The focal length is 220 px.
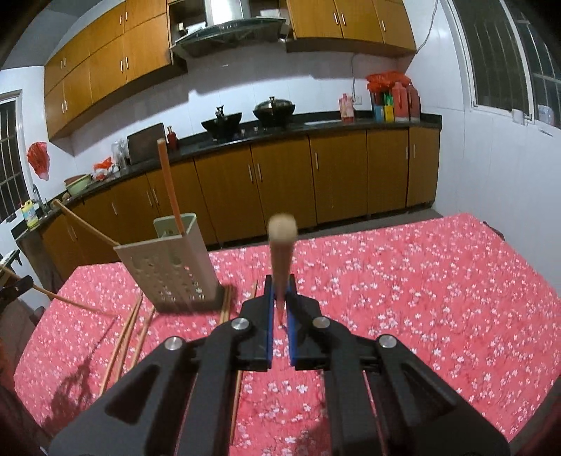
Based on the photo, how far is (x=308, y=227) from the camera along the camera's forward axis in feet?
5.236

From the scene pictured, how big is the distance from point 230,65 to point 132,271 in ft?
6.111

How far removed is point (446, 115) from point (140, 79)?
2407mm

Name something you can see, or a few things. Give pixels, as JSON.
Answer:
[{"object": "orange chopstick", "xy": [170, 186]}]

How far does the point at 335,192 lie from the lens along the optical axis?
147.1 cm

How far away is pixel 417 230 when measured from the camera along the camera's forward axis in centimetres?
41.4

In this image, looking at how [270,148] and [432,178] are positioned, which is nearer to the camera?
[270,148]

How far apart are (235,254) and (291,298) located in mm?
353

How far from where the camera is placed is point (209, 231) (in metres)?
1.517

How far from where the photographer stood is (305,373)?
0.206 m

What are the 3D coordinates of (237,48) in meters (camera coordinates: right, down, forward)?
(-0.361, -1.544, 1.339)

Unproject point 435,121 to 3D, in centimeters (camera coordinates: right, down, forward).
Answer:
(129.6, -89.8, 127.9)

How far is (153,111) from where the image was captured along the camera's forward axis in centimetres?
150.3

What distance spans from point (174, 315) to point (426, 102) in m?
2.149

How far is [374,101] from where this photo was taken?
157.5 centimetres

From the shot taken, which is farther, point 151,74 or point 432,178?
point 432,178

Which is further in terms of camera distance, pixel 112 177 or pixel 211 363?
pixel 112 177

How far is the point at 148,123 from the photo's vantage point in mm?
1545
